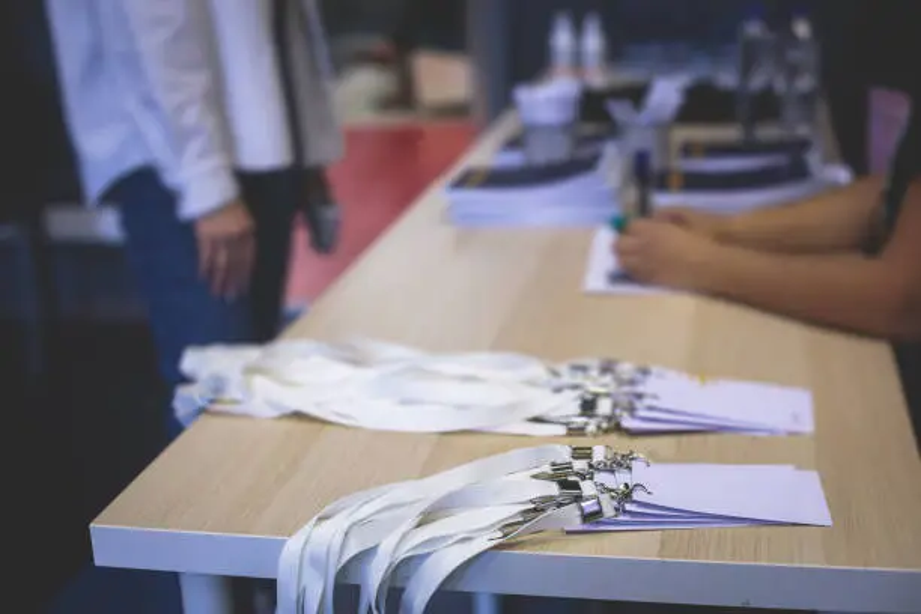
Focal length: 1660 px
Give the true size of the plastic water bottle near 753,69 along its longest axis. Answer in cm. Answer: 17.8
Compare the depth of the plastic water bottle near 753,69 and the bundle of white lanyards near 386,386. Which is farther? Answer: plastic water bottle
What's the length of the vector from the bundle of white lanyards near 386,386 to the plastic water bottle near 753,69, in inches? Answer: 45.1
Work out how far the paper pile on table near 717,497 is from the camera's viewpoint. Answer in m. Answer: 1.232
